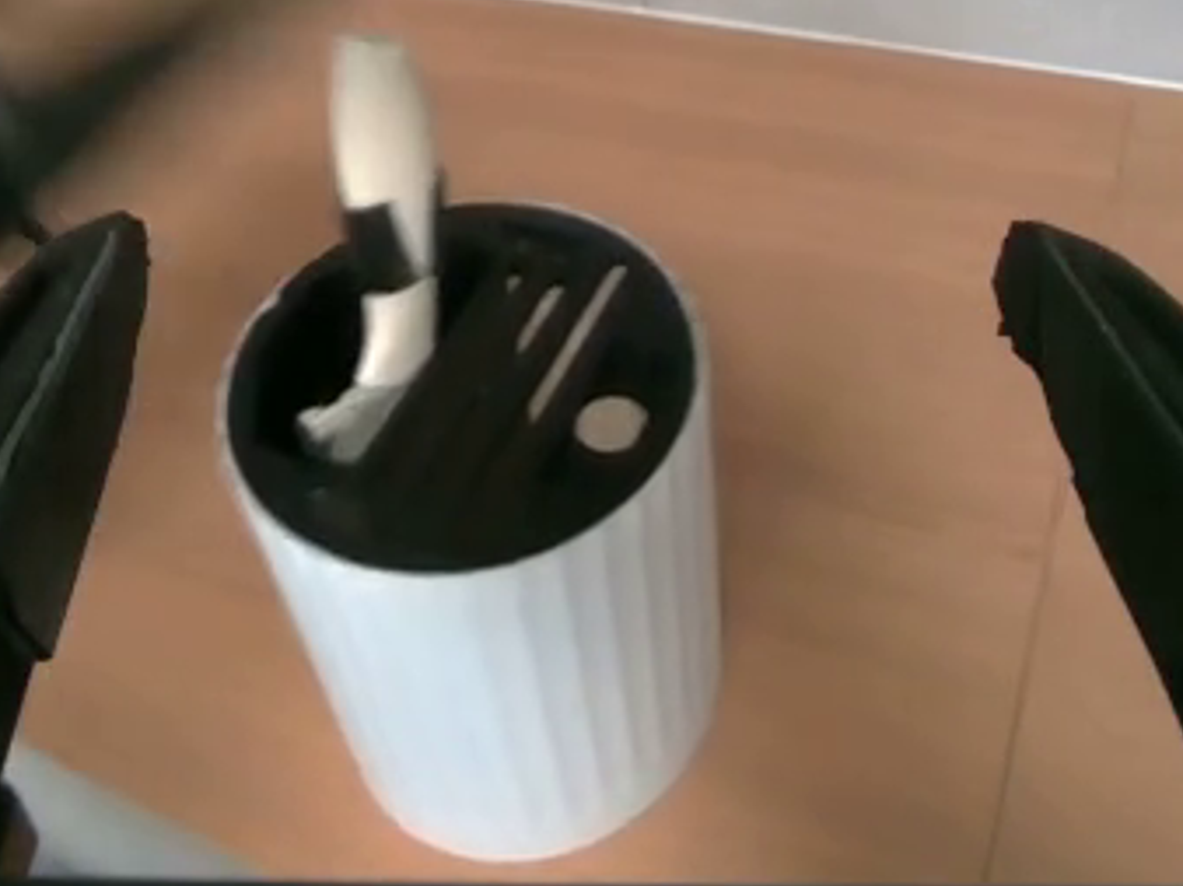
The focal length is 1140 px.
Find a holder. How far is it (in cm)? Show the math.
Position in the image: (495, 614)
Edges: (296, 622), (707, 436)
Span in pixels = sqrt((707 - 296)^2 + (622 - 436)^2) = 451 px
Actual span: about 12.9 cm
Distance from the camera = focal length * actual span / span in pixels = 1140 * 12.9 / 451 = 32.6 cm
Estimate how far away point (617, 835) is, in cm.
41.7
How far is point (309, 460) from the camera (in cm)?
32.9
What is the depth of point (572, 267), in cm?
36.3
